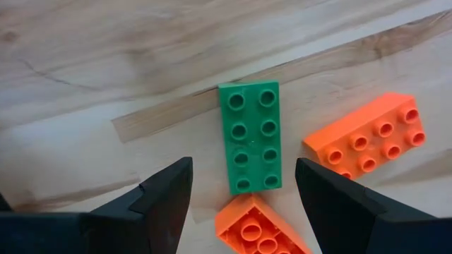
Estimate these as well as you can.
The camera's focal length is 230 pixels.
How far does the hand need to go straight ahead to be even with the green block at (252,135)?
24 millimeters
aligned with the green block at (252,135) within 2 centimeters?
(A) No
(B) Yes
B
